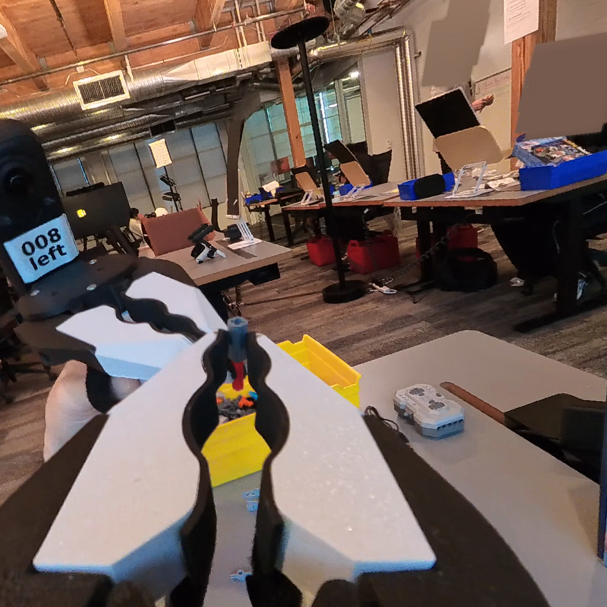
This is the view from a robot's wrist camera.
How much further from the camera does point column 13, row 360 appear to be than the grey table at column 490, row 435?
1. 1.97 metres
2. 3.14 metres
2.
What's the depth of point column 103, row 328 in this frame?
1. 0.18 metres
2. 0.09 metres
1.
Depth of point column 232, row 455 from the viewer?
1. 0.29 metres
2. 0.53 metres
2.
Give me the depth of point column 541, row 191.
1. 1.02 metres
2. 2.18 metres
2.
Say the depth of point column 20, row 44.
1. 2.72 metres
2. 1.51 metres
3. 4.93 metres
3.
What's the camera depth reading for point column 302, row 174?
1. 4.88 metres
2. 2.26 metres
3. 7.17 metres
4. 3.32 metres
1.
